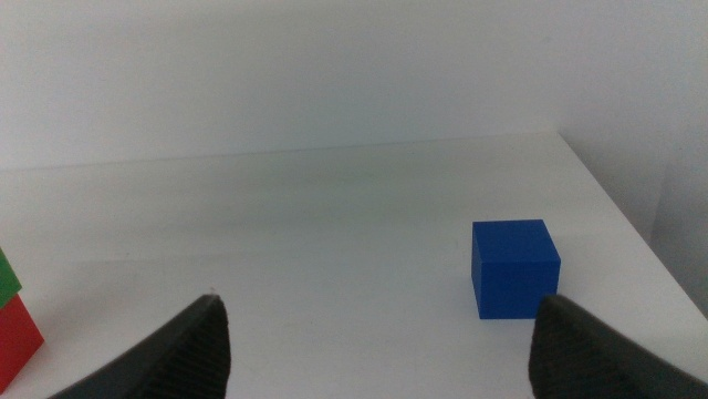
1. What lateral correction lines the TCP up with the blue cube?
99 millimetres right
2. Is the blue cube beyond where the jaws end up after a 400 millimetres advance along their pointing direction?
No
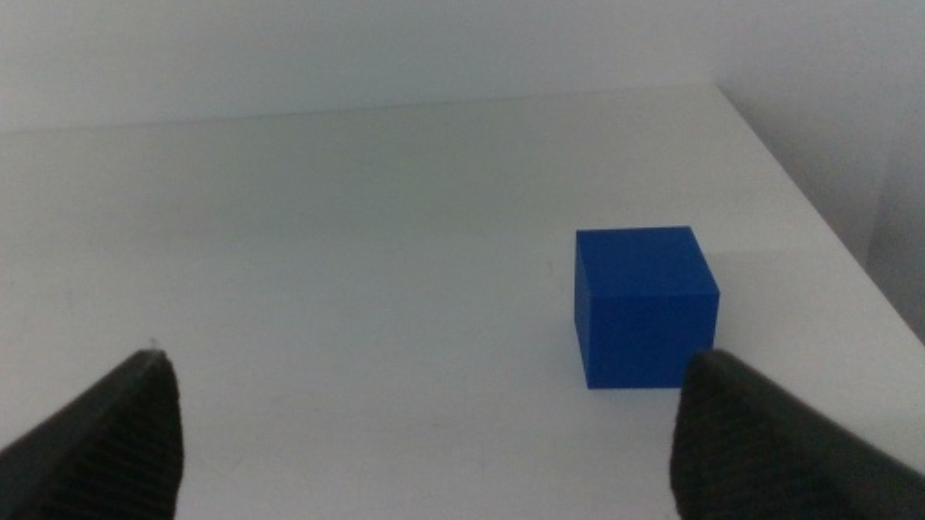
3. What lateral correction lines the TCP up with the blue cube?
97 millimetres right
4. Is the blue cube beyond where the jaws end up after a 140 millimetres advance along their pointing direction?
Yes
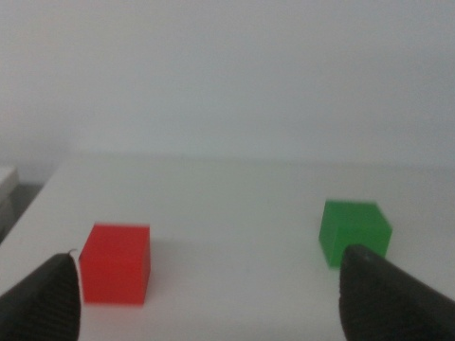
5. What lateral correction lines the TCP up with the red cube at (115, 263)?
68 millimetres left
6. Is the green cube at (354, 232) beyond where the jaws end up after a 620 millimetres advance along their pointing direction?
No
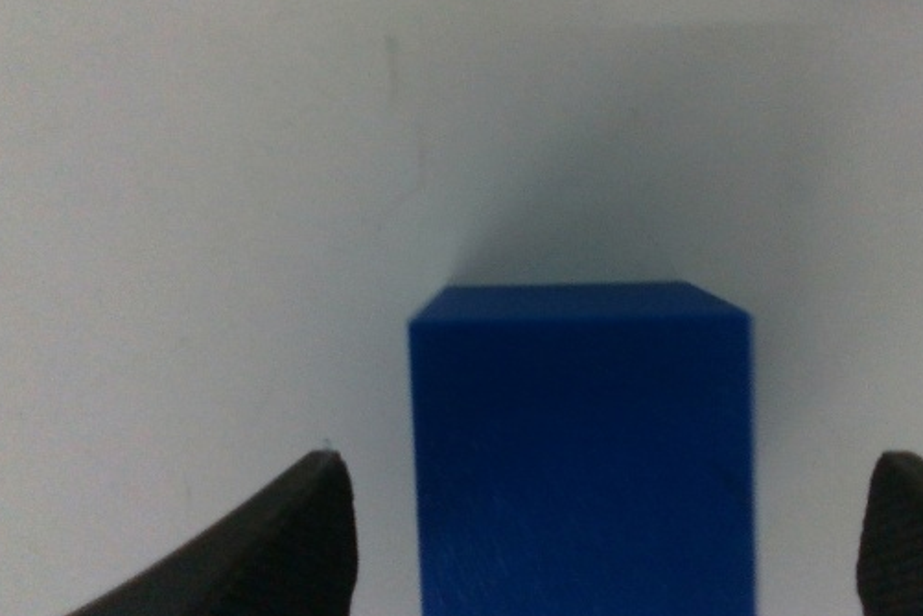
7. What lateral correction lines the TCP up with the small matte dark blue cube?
3 millimetres left
